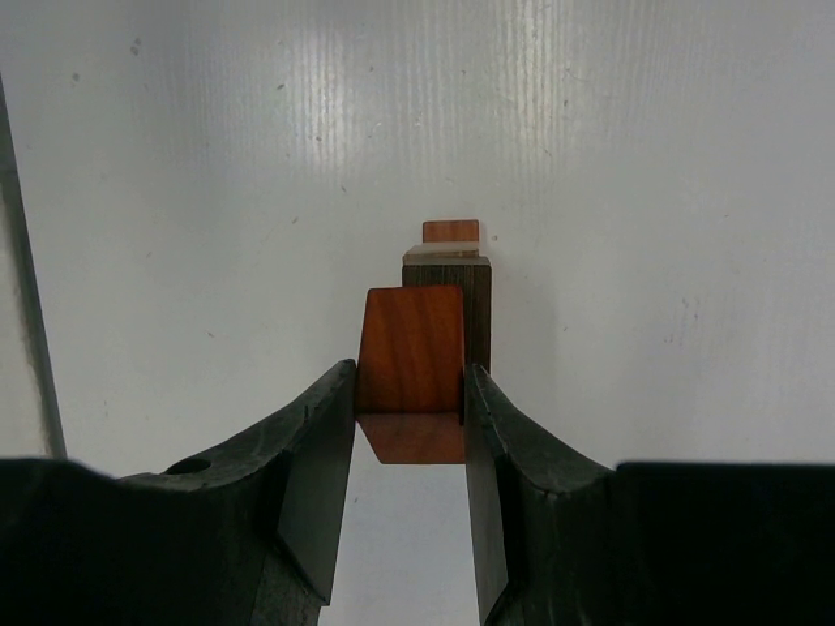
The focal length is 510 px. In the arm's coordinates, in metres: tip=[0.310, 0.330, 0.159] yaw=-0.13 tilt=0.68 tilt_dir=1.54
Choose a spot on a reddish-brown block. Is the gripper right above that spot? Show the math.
Reddish-brown block: at (411, 350)
Spot straight below the gripper: (409, 373)
Error right in the picture ≈ 0.001 m
Error up in the picture ≈ 0.008 m
Picture right, in the arm's axes = (cos(yaw), sin(yaw)) = (cos(-0.13), sin(-0.13)) = (0.992, -0.130)
Picture up, in the arm's axes = (-sin(yaw), cos(yaw)) = (0.130, 0.992)
Move = error right × picture right + error up × picture up = 0.001 × (0.992, -0.130) + 0.008 × (0.130, 0.992) = (0.002, 0.008) m
New position = tip + move = (0.310, 0.330) + (0.002, 0.008) = (0.312, 0.338) m
Distance to move = √(0.002² + 0.008²) = 0.008 m
Lined up (within 0.02 m)? 0.008 < 0.02, so yes
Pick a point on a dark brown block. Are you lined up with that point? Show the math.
Dark brown block: at (478, 303)
Spot straight below the gripper: (409, 373)
Error right in the picture ≈ 0.020 m
Error up in the picture ≈ 0.016 m
Picture right, in the arm's axes = (cos(yaw), sin(yaw)) = (cos(-0.13), sin(-0.13)) = (0.992, -0.130)
Picture up, in the arm's axes = (-sin(yaw), cos(yaw)) = (0.130, 0.992)
Move = error right × picture right + error up × picture up = 0.020 × (0.992, -0.130) + 0.016 × (0.130, 0.992) = (0.022, 0.013) m
New position = tip + move = (0.310, 0.330) + (0.022, 0.013) = (0.332, 0.343) m
Distance to move = √(0.022² + 0.013²) = 0.026 m
Lined up (within 0.02 m)? 0.026 ≥ 0.02, so no
